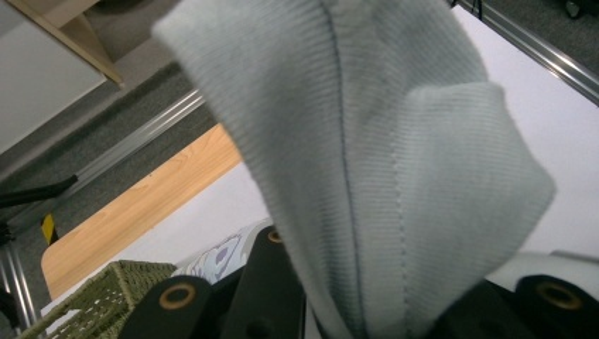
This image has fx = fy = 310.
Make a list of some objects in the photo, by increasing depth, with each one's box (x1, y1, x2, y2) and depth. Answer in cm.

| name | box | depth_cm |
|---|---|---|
| green woven basket | [20, 260, 177, 339] | 38.0 |
| wooden board | [41, 126, 242, 299] | 49.8 |
| wooden board | [7, 0, 123, 83] | 125.0 |

